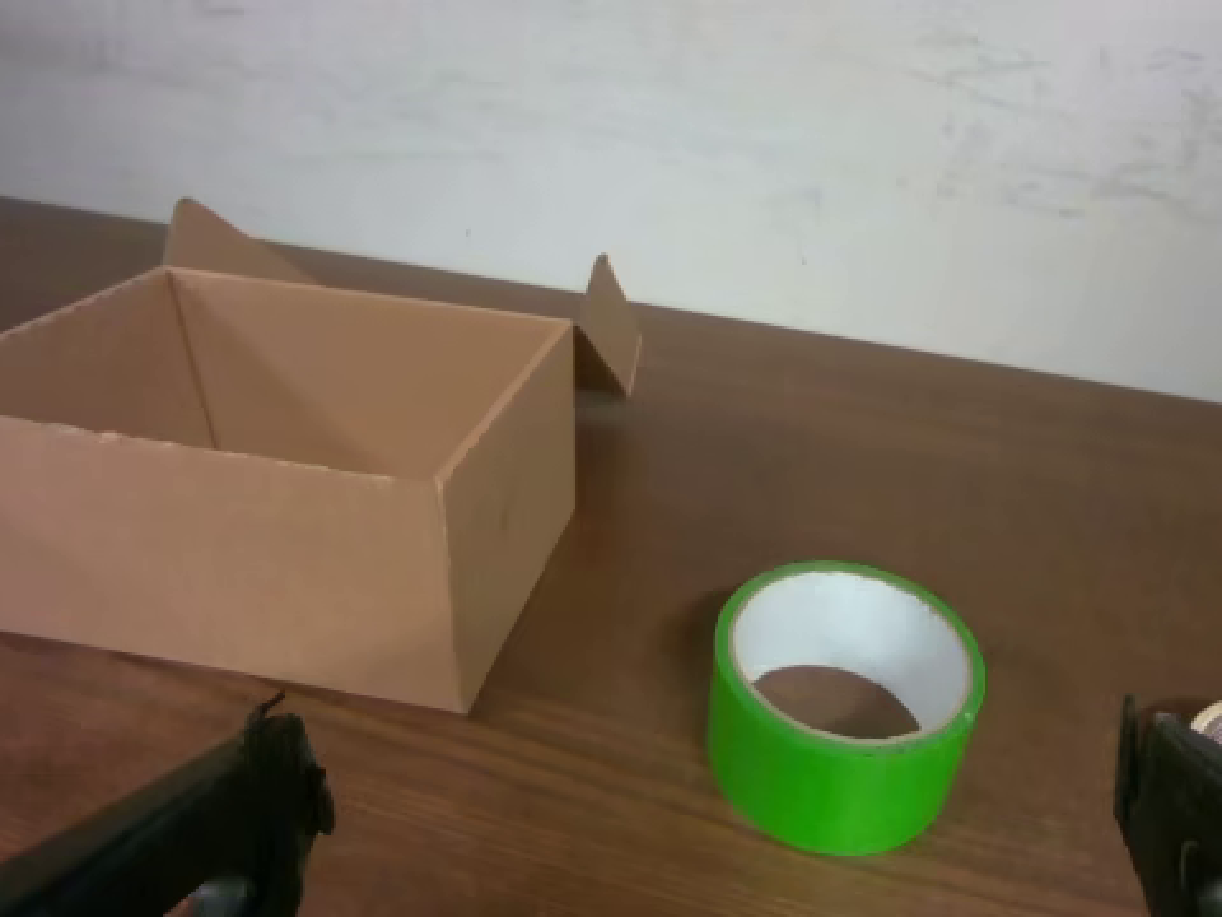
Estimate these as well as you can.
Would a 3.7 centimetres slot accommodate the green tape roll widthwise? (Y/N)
N
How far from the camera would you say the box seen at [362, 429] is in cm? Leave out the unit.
40.2
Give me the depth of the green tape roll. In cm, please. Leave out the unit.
24.7
